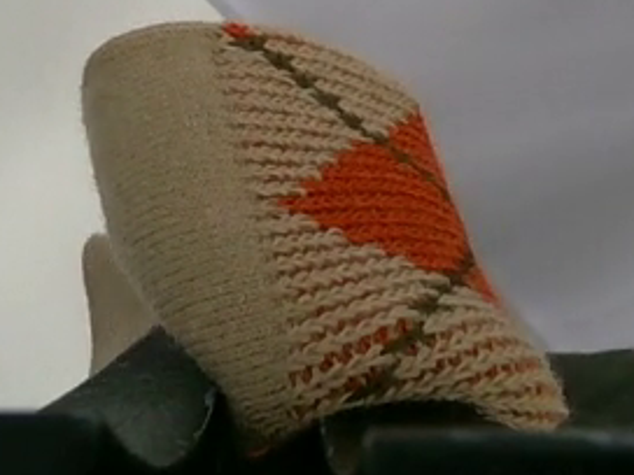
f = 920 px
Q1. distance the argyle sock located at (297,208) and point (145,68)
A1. 22mm.

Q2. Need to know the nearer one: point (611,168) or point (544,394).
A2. Point (544,394).

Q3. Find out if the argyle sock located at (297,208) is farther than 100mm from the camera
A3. No.

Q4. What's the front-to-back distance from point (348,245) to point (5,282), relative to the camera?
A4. 298mm.

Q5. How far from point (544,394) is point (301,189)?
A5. 28mm.

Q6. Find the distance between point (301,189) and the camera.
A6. 84mm.

